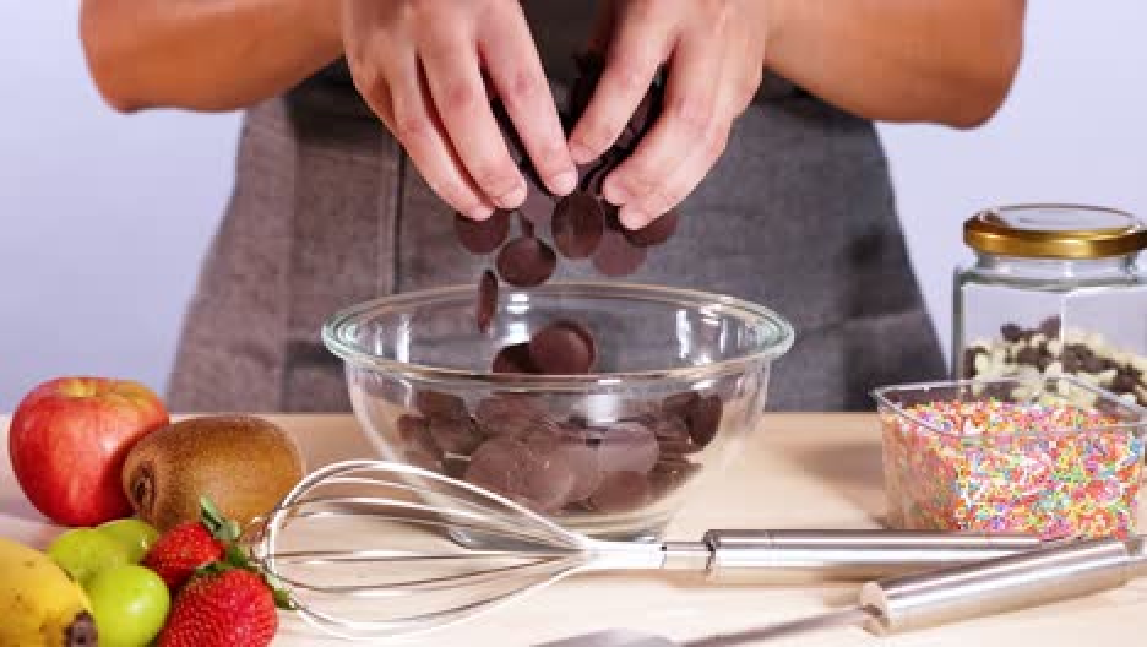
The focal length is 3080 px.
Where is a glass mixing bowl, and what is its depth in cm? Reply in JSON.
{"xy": [564, 420], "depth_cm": 119.4}
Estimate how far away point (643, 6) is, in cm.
120.6
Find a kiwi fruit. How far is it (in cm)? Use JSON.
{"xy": [211, 469], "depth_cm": 121.6}
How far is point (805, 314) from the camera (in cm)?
157.4
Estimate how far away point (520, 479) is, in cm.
119.2
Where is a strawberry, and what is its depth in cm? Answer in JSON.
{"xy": [182, 552], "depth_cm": 112.8}
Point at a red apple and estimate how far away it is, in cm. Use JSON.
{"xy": [79, 444], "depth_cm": 124.9}
